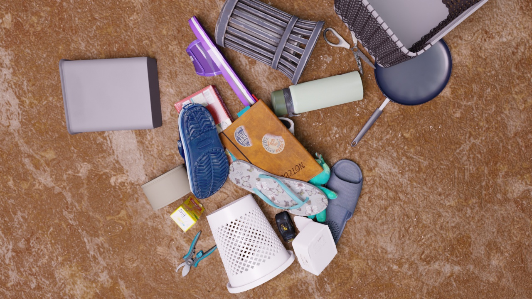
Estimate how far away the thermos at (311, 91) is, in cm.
98.8
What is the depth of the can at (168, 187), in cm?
101.4
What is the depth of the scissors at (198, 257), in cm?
110.0
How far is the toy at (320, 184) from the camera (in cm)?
99.6
